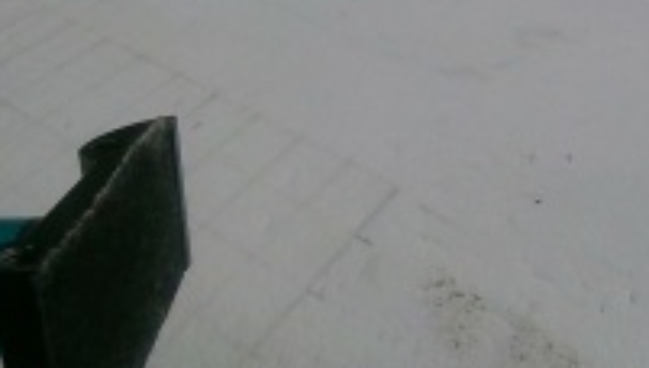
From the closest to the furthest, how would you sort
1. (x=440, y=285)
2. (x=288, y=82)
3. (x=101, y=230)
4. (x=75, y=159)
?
(x=101, y=230)
(x=440, y=285)
(x=75, y=159)
(x=288, y=82)

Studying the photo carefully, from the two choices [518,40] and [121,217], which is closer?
[121,217]

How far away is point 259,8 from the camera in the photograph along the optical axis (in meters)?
0.298

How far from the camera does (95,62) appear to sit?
0.888ft

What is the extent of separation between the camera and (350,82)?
0.263 m

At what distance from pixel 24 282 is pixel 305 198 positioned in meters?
0.160

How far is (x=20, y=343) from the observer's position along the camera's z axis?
0.065m

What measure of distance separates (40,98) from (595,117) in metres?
0.201

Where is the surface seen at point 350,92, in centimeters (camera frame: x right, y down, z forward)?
(1.0, -3.4, 25.9)

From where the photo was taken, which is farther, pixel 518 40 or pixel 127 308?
pixel 518 40

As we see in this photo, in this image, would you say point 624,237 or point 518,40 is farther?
point 518,40

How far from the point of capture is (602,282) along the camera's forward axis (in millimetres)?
200

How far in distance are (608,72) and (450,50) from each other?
0.063 m

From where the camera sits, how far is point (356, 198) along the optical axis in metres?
0.223

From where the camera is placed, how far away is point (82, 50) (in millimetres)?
277

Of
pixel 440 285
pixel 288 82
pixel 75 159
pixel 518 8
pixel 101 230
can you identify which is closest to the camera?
pixel 101 230

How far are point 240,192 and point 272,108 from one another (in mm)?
42

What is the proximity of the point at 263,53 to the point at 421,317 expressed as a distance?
0.429 ft

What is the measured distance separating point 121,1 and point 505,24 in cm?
16.4

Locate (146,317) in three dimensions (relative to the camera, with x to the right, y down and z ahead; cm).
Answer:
(-2.1, 1.6, 8.8)

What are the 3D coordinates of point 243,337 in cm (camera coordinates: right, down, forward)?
(-2.1, 4.0, 18.9)

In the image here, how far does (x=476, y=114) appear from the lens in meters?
0.250

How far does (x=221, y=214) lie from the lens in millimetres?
219
